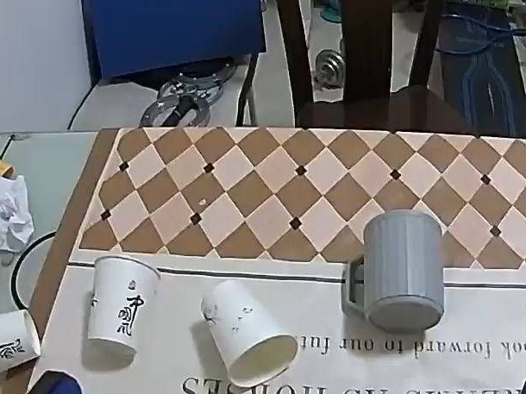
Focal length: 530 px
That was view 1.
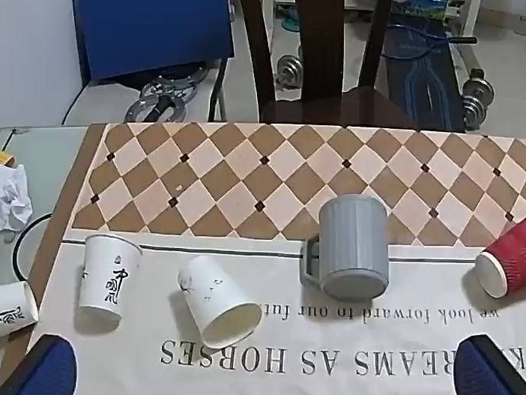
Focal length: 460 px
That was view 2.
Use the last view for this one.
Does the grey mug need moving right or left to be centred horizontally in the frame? left
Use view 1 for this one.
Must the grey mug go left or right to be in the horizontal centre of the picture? left
